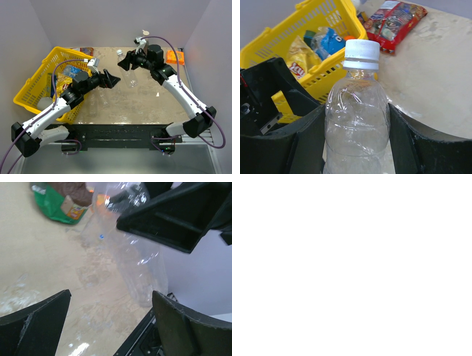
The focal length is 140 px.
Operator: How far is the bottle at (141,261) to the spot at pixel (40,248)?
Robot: about 39.1 centimeters
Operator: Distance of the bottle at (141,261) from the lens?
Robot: about 16.3 centimeters
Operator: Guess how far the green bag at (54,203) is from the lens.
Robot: about 46.4 centimeters
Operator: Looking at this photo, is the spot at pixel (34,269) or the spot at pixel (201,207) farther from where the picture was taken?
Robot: the spot at pixel (34,269)
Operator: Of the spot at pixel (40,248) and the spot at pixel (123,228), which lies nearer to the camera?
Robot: the spot at pixel (123,228)
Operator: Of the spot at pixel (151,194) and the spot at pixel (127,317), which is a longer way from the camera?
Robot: the spot at pixel (127,317)
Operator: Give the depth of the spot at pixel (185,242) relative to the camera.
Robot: about 14.5 centimeters
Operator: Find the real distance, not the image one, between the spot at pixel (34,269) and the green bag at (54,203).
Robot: about 23.0 centimeters
